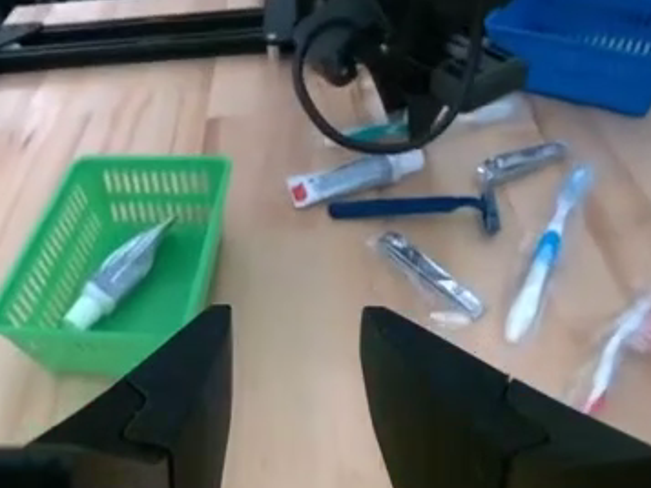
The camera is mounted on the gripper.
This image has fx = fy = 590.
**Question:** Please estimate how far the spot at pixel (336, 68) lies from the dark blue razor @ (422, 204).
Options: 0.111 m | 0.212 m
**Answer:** 0.111 m

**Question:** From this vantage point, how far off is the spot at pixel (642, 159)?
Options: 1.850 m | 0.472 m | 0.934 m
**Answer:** 0.472 m

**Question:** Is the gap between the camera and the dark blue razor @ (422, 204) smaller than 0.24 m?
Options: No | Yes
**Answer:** No

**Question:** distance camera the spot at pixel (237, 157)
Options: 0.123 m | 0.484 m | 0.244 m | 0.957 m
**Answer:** 0.484 m

